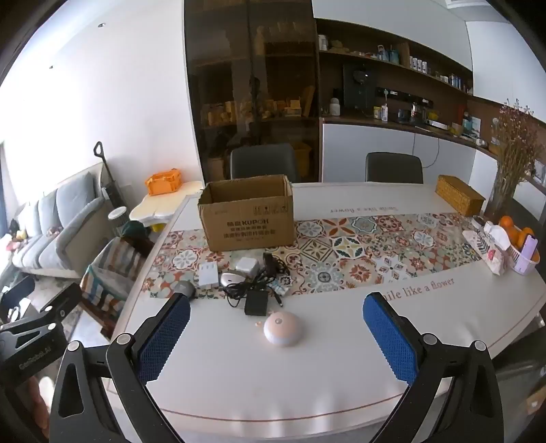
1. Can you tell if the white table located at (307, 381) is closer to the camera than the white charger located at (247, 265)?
yes
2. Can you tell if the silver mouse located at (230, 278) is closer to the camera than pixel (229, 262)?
yes
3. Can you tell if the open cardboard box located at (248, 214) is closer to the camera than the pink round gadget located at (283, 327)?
no
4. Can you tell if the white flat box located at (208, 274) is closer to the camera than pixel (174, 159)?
yes
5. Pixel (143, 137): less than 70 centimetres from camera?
no
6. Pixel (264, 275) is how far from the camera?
about 18.2 inches
